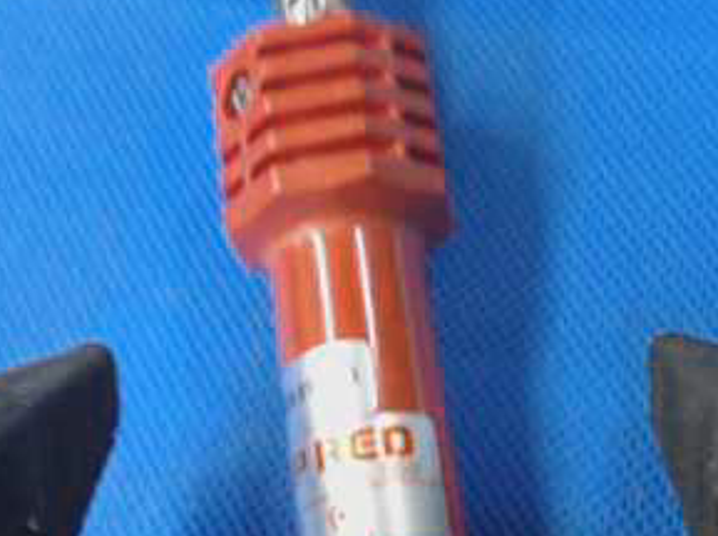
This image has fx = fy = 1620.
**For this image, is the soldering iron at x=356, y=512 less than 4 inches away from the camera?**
No.

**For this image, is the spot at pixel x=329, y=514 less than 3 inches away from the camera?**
No.

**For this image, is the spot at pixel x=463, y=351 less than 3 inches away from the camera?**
No.

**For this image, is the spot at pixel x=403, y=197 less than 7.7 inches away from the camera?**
Yes.

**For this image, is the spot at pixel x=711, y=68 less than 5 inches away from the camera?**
No.

